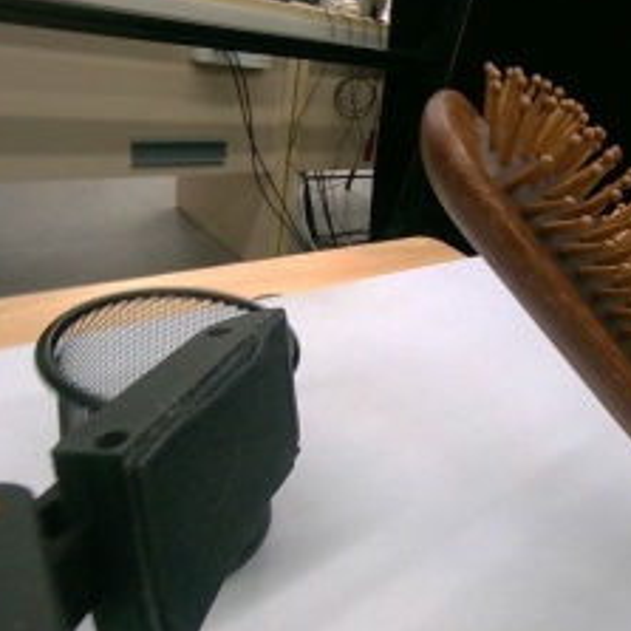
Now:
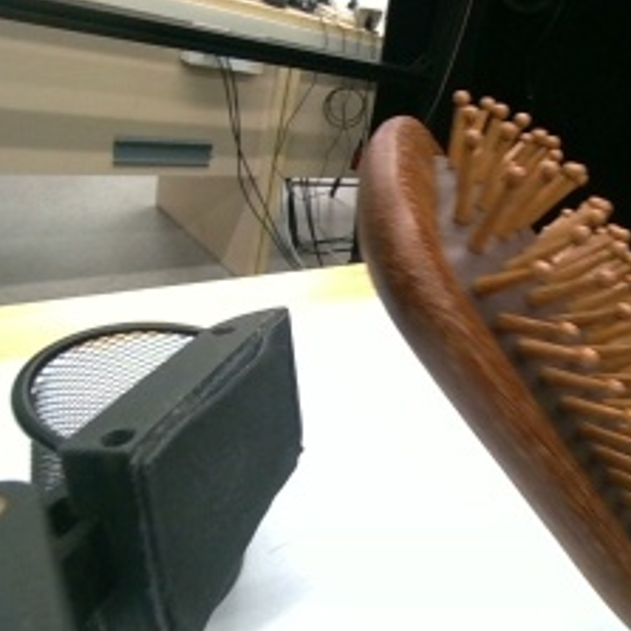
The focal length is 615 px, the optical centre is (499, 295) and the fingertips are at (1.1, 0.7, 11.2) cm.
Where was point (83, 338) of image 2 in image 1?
[103, 302]
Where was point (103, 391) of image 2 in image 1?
[124, 355]
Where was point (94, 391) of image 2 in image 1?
[116, 355]
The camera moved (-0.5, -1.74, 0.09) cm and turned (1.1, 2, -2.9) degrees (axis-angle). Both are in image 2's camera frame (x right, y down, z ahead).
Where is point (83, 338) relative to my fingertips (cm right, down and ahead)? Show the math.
Match in image 1: (103, 302)
Lens distortion: small
With the camera's turn undone = (103, 302) rotated by (-1.1, -2, 2.9) degrees = (72, 293)
Disparity in y = 293 - 338 = -45 px
Pixels from centre = 293 - 295 = -2 px
Depth = (focal length * move down - pixels from centre * move ahead) / disparity = (615 * (-1.74) - (-2) * 0.09) / (-45) = (-1070.1 - (-0.18)) / (-45) = -1069.92 / (-45) = 23.8 cm
Right of the camera ≈ -16.3 cm
Down from the camera ≈ 1.7 cm
From the fingertips = (right, down, depth) - fingertips = (-16.3, 1.7, 23.8) - (1.1, 0.7, 11.2) = (-17.4, 1.0, 12.6) cm
Between the fingers? no
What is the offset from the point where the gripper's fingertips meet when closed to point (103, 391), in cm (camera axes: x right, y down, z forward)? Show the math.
Match in image 1: (124, 355)
Lens distortion: small
With the camera's turn undone = (124, 355) rotated by (-1.1, -2, 2.9) degrees = (90, 348)
Disparity in y = 348 - 391 = -43 px
Pixels from centre = 348 - 295 = 53 px
Depth = (focal length * move down - pixels from centre * move ahead) / disparity = (615 * (-1.74) - 53 * 0.09) / (-43) = (-1070.1 - 4.77) / (-43) = -1074.87 / (-43) = 25.0 cm
Right of the camera ≈ -16.3 cm
Down from the camera ≈ 4.0 cm
From the fingertips = (right, down, depth) - fingertips = (-16.3, 4.0, 25.0) - (1.1, 0.7, 11.2) = (-17.4, 3.3, 13.8) cm
Between the fingers? no
